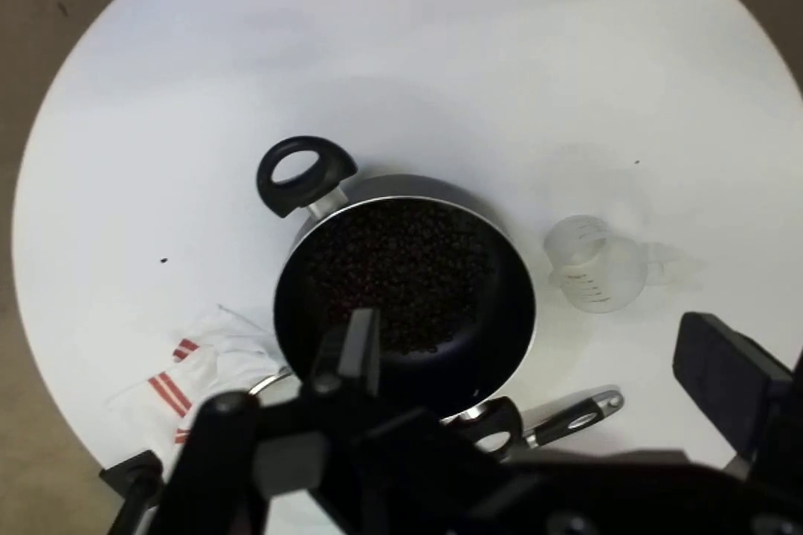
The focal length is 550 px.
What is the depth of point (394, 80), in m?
0.517
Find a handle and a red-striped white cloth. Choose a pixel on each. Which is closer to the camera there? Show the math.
Handle: pixel (294, 194), depth ≈ 44.8 cm
Red-striped white cloth: pixel (225, 355), depth ≈ 64.0 cm
Compare the depths: 44.8 < 64.0
Answer: handle
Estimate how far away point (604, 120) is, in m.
0.543
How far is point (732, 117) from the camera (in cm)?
54.9
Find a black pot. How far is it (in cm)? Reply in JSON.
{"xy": [447, 380], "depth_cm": 60.4}
